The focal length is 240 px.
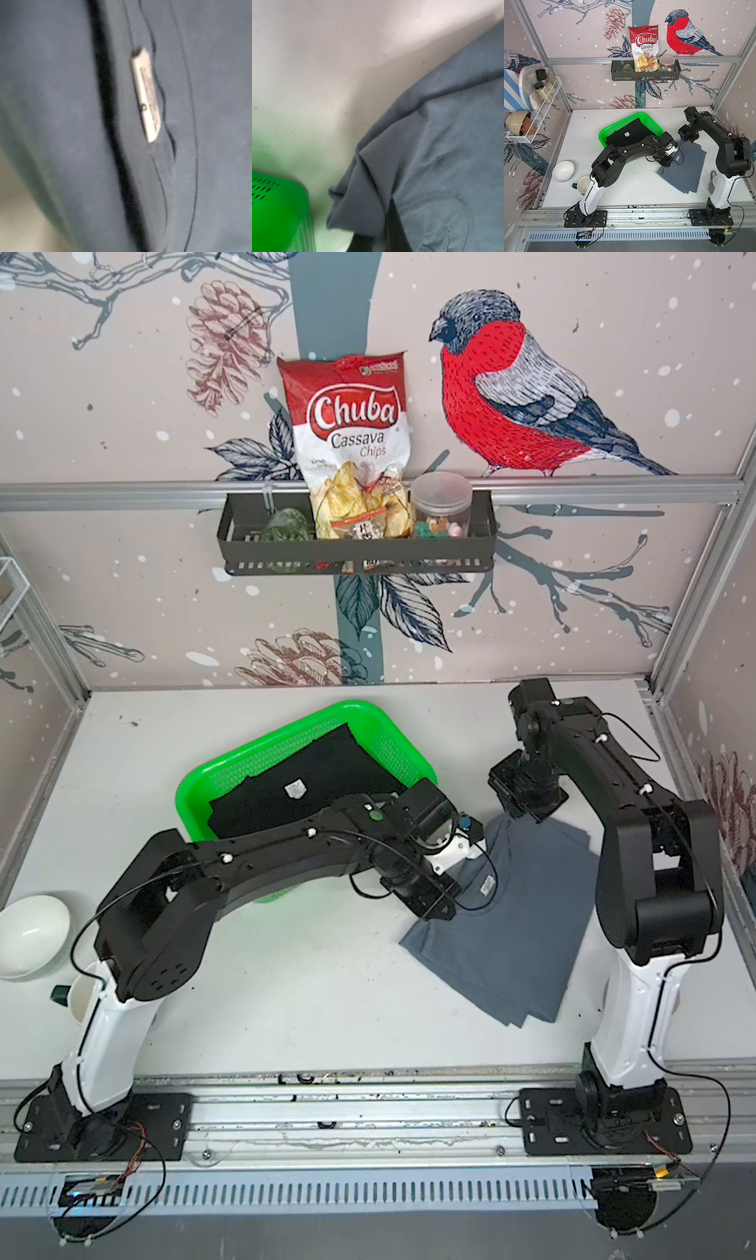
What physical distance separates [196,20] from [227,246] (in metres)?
0.12

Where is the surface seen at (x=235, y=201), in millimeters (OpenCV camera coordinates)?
(64, 42, 134)

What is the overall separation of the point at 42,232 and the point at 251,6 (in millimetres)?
161

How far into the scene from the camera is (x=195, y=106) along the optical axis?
11.4cm

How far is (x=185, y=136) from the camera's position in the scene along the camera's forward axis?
0.11 m

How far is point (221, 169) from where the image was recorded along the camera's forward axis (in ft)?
0.41

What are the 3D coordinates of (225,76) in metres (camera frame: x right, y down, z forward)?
(0.051, -0.023, 0.123)

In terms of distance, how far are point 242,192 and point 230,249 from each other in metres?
0.04

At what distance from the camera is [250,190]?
14.1 cm

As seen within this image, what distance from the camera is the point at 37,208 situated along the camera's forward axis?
0.397 feet

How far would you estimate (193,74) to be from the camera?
4.41 inches

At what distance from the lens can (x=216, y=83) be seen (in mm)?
120

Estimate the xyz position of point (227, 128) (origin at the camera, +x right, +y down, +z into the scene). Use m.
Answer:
(0.054, 0.002, 0.125)

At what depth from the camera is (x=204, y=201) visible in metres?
0.12

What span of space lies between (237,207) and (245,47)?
85 mm

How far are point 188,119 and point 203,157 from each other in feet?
0.07

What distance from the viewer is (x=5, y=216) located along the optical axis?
0.12m
